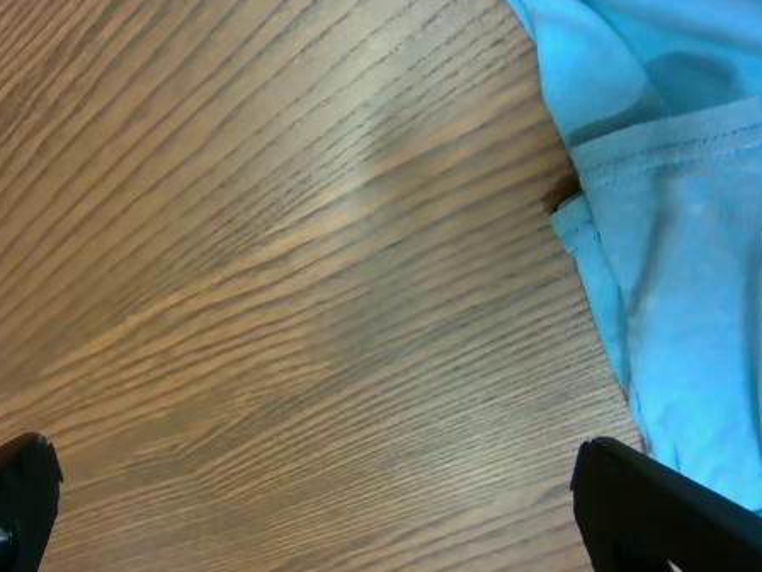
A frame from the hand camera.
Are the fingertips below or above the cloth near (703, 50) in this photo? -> In the photo, the fingertips are below the cloth near (703, 50).
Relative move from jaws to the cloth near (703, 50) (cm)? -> The move is 12.4 centimetres right, 6.0 centimetres up and 11.7 centimetres forward.
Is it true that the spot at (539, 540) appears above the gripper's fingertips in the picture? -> No.
